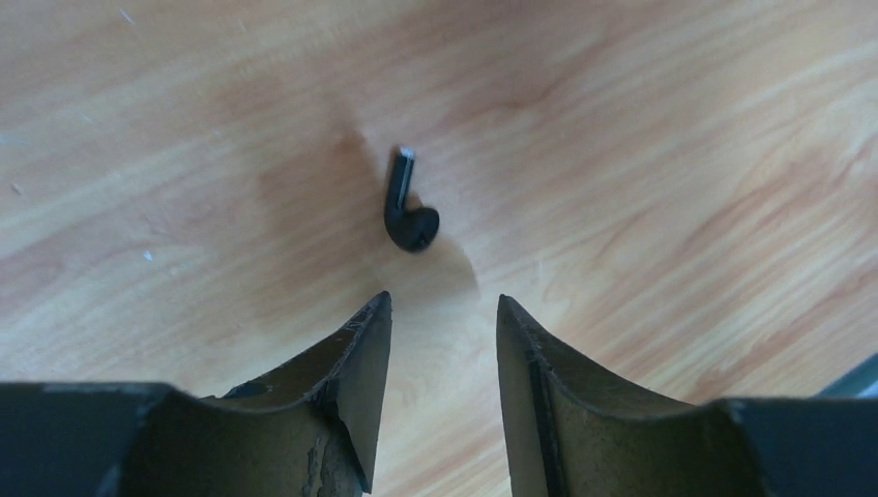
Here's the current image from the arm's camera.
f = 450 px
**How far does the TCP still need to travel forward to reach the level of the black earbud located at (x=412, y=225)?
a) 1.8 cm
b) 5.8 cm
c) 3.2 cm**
a)

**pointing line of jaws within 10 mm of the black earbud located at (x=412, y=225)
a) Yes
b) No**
b)

